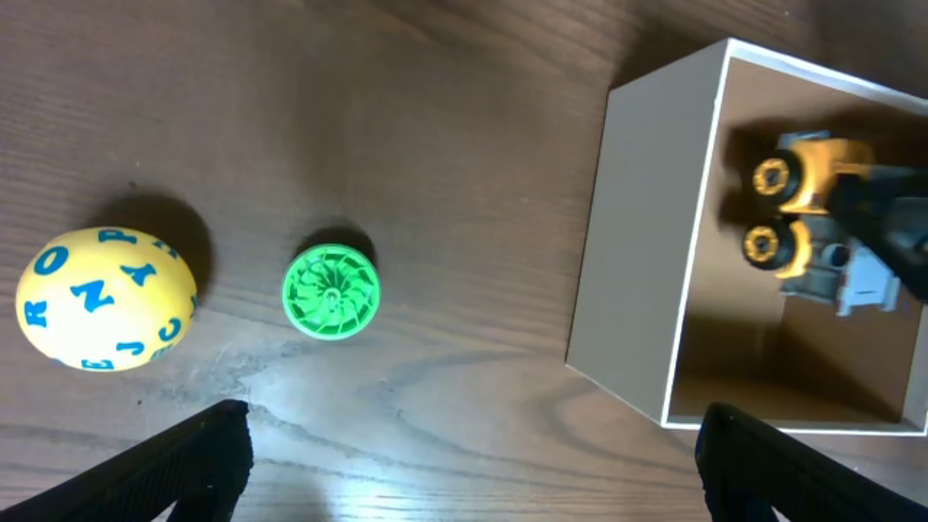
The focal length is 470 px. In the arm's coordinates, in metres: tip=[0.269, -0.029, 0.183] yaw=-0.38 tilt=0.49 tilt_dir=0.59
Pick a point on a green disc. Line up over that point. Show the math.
Green disc: at (332, 295)
Spot straight below the gripper: (375, 304)
Offset right in the picture ≈ -0.023 m
Offset up in the picture ≈ 0.006 m
Picture right, in the arm's axes = (cos(yaw), sin(yaw)) = (cos(-0.38), sin(-0.38)) = (0.929, -0.371)
Picture up, in the arm's axes = (-sin(yaw), cos(yaw)) = (0.371, 0.929)
Move = offset right · picture right + offset up · picture up = -0.023 · (0.929, -0.371) + 0.006 · (0.371, 0.929) = (-0.019, 0.014) m
Target = tip + move = (0.269, -0.029) + (-0.019, 0.014) = (0.250, -0.015) m
Distance to move = √((-0.019)² + 0.014²) = 0.024 m
Lined up before moving (within 0.02 m)? 0.024 ≥ 0.02, so no
